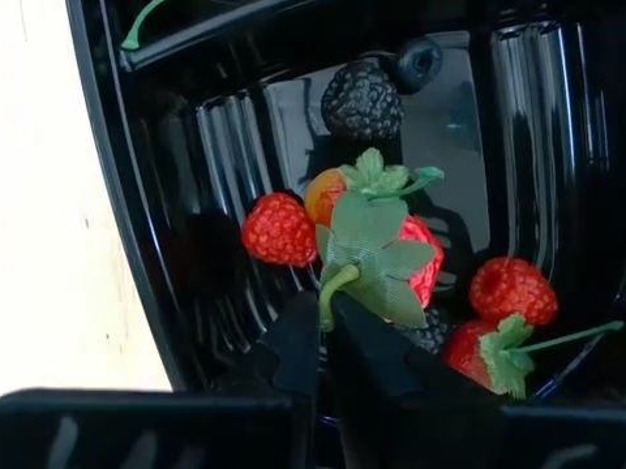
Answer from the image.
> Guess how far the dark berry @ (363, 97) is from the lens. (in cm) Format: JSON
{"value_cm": 14.9}
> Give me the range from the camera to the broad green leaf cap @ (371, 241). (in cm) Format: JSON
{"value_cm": 12.0}
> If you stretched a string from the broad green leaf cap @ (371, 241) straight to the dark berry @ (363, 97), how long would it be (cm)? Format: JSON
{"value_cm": 5.7}
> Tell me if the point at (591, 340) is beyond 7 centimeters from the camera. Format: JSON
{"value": true}
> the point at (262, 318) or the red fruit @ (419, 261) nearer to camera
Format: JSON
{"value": "red fruit @ (419, 261)"}
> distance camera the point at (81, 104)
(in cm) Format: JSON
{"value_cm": 17.2}
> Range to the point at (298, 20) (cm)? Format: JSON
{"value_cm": 13.1}
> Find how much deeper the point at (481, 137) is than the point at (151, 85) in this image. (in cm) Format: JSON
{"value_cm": 4.3}
